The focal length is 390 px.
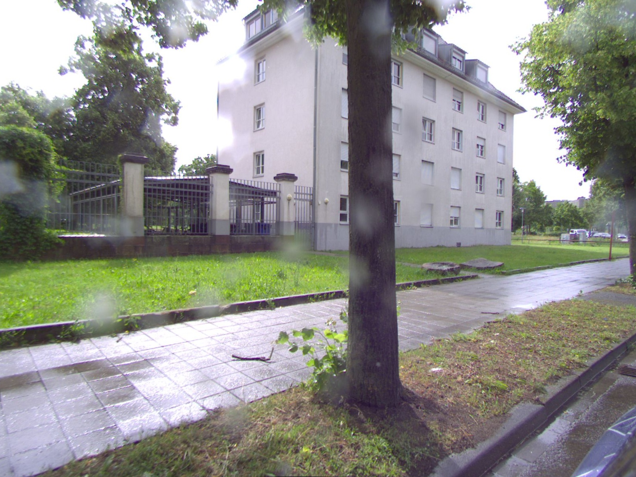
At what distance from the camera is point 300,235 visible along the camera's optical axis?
1988cm

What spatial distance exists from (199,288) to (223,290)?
97 cm

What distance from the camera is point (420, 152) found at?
2543 cm

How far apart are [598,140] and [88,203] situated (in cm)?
2317

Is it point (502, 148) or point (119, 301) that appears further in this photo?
point (502, 148)

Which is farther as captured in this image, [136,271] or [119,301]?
[136,271]

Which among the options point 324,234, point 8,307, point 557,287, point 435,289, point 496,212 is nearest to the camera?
point 8,307

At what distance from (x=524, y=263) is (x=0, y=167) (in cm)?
1801

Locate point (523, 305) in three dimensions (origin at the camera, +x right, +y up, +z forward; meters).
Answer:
(3.81, -1.20, 7.49)

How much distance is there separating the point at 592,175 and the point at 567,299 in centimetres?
599

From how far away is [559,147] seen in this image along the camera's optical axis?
1095 centimetres

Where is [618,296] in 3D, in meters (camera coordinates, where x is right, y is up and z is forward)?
(6.60, -1.22, 8.94)

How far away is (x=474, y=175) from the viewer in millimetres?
30358

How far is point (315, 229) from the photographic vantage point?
19.7 m

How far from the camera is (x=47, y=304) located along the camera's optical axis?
6040mm

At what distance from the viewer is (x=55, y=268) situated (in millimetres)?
9960

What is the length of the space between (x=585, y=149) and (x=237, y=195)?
45.1 feet

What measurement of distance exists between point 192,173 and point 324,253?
257 inches

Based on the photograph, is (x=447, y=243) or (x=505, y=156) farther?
(x=505, y=156)

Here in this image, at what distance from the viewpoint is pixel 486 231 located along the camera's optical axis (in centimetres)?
3183

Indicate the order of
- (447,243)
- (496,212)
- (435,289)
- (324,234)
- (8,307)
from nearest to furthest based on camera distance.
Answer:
(8,307), (435,289), (324,234), (447,243), (496,212)

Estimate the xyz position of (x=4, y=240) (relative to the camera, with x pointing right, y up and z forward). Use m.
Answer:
(-9.00, -0.06, 11.01)

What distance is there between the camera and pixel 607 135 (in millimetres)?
10039
